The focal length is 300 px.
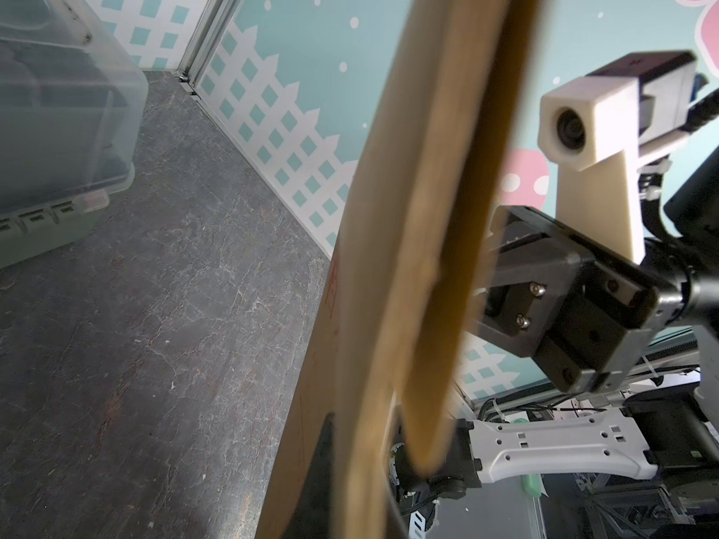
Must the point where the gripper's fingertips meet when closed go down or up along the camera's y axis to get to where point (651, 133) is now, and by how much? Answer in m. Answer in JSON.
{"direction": "up", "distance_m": 0.103}

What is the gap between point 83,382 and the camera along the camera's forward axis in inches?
10.81

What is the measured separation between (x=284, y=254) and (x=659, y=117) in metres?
0.510

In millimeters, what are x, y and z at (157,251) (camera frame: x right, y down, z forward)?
(-267, -22, 383)

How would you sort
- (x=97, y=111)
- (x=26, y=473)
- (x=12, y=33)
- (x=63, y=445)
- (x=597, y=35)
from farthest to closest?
(x=597, y=35) > (x=63, y=445) > (x=26, y=473) > (x=97, y=111) > (x=12, y=33)

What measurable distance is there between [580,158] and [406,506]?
0.523 metres

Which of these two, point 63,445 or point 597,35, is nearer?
point 63,445

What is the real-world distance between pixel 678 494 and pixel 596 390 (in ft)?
1.119

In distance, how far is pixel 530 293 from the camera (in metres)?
0.167

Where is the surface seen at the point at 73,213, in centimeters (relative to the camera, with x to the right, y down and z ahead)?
(-23.2, -4.2, 23.1)

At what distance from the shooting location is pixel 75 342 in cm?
28.3

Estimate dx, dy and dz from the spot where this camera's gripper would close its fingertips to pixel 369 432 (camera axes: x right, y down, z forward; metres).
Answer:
(0.007, -0.017, -0.033)

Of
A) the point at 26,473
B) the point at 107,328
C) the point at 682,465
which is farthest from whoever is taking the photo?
the point at 682,465

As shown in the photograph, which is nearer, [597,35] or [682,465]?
[682,465]

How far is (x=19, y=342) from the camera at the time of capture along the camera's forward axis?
0.834 ft

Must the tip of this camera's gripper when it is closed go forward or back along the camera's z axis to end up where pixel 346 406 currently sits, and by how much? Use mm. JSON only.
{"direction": "back", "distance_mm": 30}

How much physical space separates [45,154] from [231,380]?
0.283 metres

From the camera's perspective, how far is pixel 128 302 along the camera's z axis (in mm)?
332

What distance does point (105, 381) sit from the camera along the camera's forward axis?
0.942 feet

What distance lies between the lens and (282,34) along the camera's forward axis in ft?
1.818

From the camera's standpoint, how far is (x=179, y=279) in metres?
0.389

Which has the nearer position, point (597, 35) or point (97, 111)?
point (97, 111)

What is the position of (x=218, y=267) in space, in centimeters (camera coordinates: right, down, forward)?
(-21.3, -0.3, 44.1)

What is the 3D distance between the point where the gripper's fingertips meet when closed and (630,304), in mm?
146

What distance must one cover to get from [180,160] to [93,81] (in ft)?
1.046

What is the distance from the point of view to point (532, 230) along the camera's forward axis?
0.178 metres

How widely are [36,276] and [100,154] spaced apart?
0.152 meters
